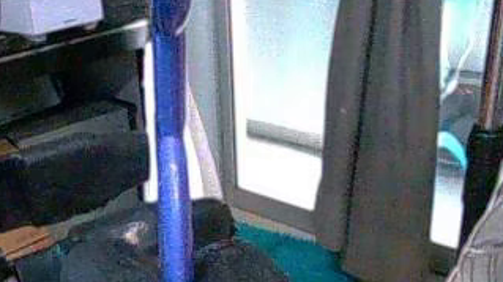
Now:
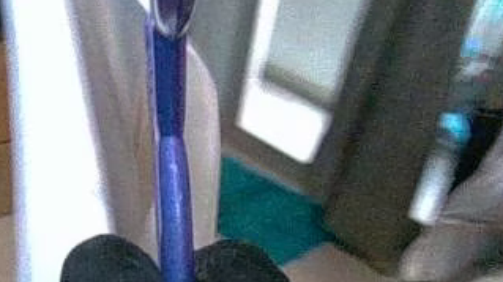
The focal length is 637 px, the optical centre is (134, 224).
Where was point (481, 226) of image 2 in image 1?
out of view
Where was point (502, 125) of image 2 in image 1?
out of view
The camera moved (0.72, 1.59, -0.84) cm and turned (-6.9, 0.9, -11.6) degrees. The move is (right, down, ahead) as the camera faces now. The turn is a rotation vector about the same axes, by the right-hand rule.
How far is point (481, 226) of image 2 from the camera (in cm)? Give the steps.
Same point in image 1: out of view, so can't triangulate
Depth by eye ≈ 49.1 cm
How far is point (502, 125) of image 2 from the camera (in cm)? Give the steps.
Same point in image 1: out of view, so can't triangulate
Depth by eye ≈ 54.7 cm
